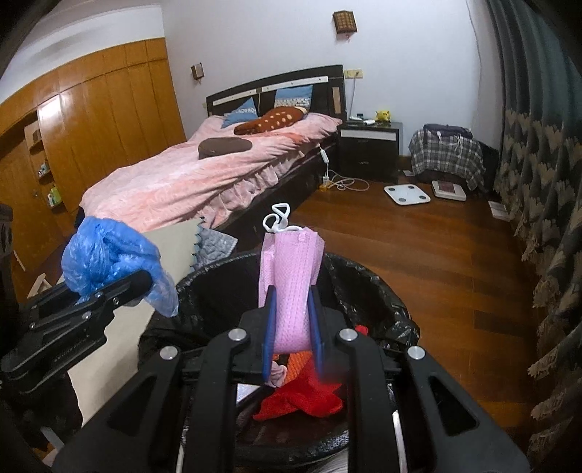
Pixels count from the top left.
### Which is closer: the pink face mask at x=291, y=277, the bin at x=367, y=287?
The pink face mask, I think.

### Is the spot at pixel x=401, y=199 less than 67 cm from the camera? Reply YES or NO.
NO

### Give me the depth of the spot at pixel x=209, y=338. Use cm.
Roughly 32 cm.

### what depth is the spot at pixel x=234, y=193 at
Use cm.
107 cm, roughly.

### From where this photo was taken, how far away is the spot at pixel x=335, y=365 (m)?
0.07 m or so.

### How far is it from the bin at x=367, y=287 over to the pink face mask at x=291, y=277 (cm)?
I'd say 21 cm.

